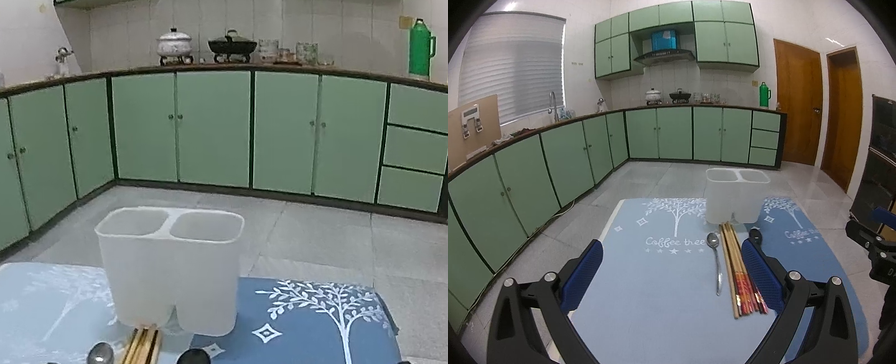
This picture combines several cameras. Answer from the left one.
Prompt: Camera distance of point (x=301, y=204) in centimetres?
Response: 215

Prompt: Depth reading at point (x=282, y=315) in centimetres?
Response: 43

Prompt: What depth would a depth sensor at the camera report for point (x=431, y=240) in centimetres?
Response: 173

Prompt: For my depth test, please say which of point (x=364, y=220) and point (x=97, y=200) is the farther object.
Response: point (x=97, y=200)

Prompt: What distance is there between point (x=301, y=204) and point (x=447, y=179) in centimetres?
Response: 86

